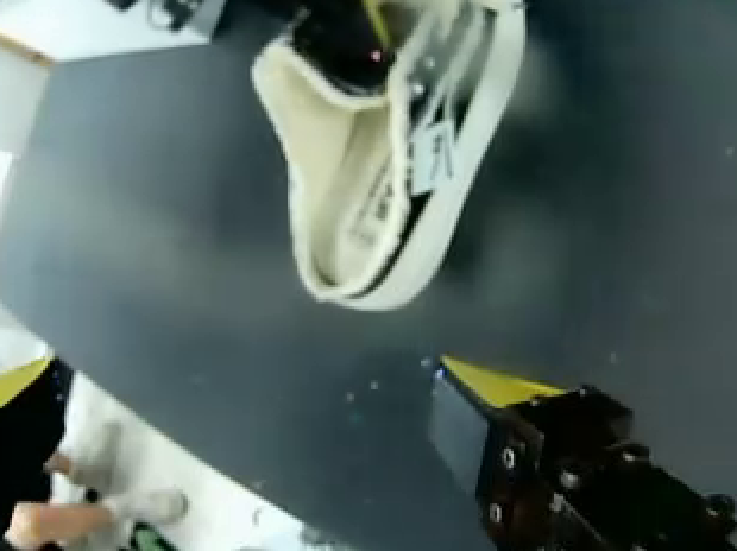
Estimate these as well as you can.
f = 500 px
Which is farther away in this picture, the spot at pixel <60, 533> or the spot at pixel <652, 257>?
The spot at pixel <60, 533>.
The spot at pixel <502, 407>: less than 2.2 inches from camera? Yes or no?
No.
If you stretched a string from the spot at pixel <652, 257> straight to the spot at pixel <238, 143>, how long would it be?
12.7 inches.
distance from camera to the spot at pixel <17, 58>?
46.0 inches.
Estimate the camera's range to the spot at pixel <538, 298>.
10.7 inches.
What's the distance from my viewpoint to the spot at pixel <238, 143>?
15.6 inches.
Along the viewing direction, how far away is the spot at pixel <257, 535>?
42.2 inches.
